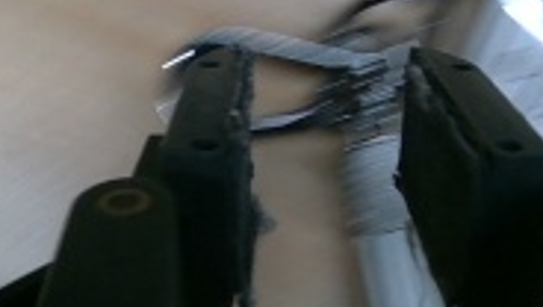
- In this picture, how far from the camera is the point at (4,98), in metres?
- 0.122 meters.
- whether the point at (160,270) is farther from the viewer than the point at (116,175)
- No.
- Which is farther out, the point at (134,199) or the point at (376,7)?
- The point at (376,7).
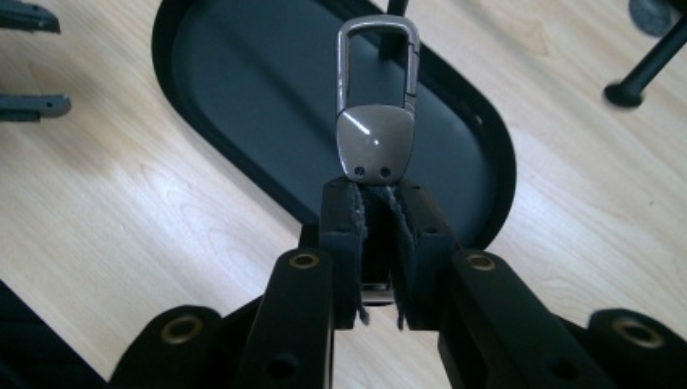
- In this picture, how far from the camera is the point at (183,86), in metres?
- 0.279 meters.
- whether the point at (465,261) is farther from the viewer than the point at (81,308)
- No.
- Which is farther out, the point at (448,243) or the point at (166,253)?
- The point at (166,253).
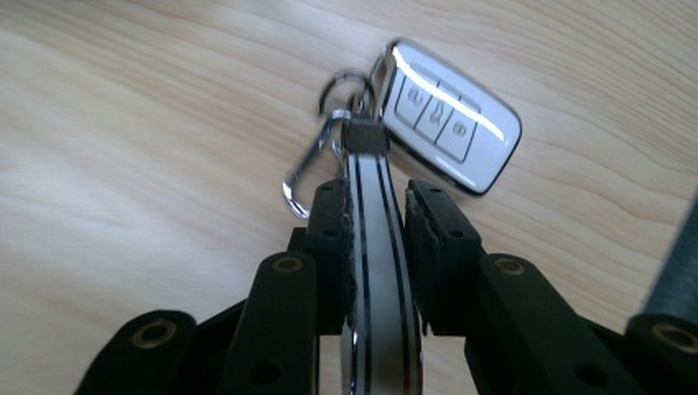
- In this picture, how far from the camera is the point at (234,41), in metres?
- 0.144 meters.
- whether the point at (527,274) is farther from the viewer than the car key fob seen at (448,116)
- No.
